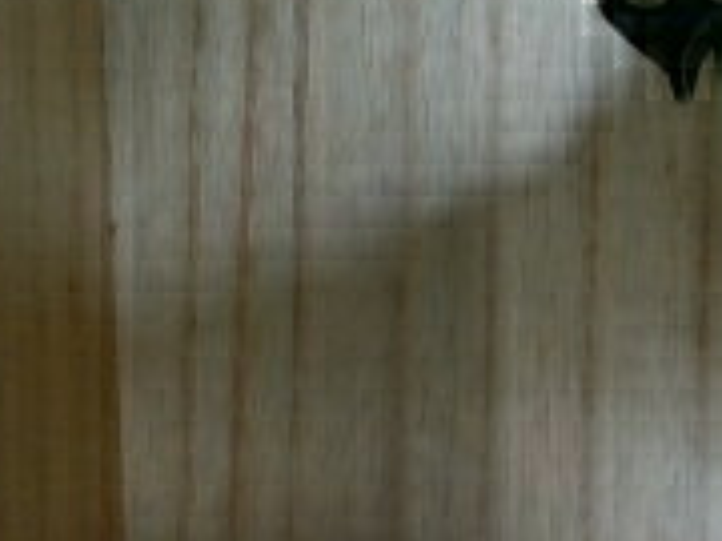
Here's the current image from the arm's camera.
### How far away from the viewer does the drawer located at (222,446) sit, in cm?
Estimated at 23.4 cm.

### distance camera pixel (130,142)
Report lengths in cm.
Close to 24.4 cm.

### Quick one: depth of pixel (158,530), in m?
0.234 m from the camera.

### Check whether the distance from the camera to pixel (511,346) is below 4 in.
no

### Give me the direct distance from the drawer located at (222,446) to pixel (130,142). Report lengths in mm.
Looks like 61 mm.

